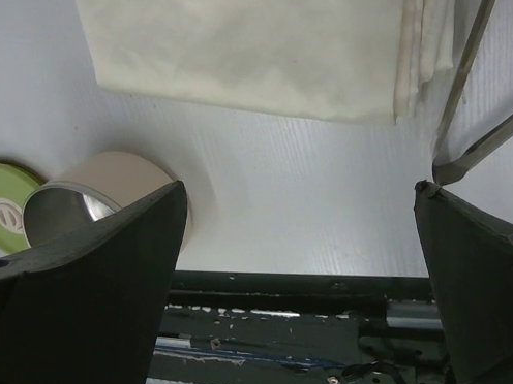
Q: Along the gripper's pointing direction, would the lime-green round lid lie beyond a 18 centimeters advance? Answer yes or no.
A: No.
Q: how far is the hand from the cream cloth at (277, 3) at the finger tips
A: About 12.7 centimeters.
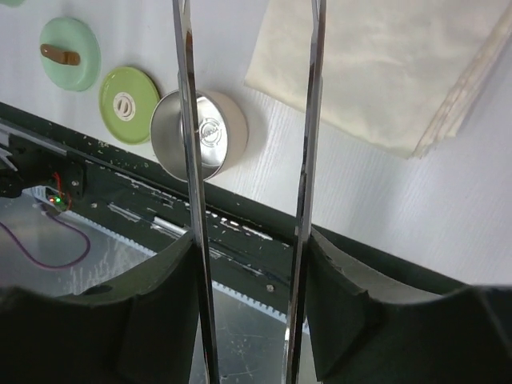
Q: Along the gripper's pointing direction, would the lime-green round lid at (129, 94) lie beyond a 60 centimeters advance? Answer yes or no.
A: No.
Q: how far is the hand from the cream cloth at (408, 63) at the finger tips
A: About 27.0 centimeters.
